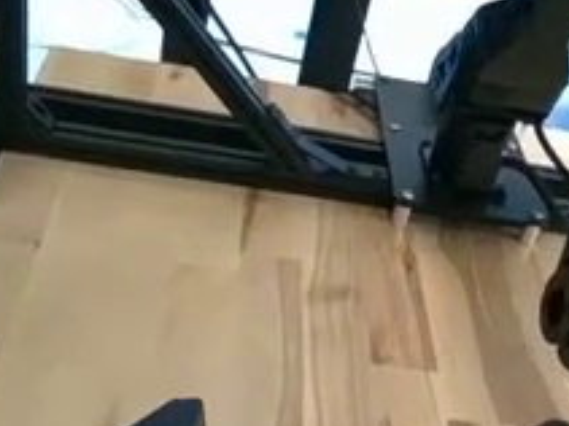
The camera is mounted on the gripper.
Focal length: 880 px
What's the range from the camera to the surface at x=165, y=351, in centimeters? A rough figure will do. Say it as you would aloud.
Fifty-two centimetres
Would you say the surface at x=427, y=357 sits under 30 centimetres away from the camera? Answer yes or no.
No
Give me the range from the camera to the surface at x=184, y=82. In centimeters, please. A rough figure will do. Say it as you would aloud.
Seventy-nine centimetres
Quick sanity check: the surface at x=49, y=314 more than 30 centimetres out from the camera? Answer yes or no.
Yes
